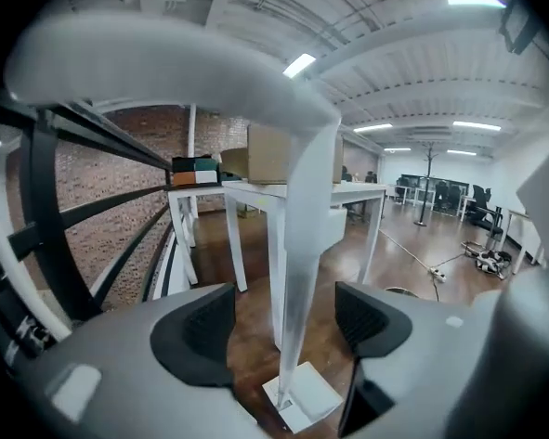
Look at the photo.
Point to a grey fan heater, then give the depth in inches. I don't see the grey fan heater anywhere in the frame.
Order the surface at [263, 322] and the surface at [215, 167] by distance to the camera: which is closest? Looks like the surface at [263, 322].
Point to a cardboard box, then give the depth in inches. [267, 153], 11.5 inches
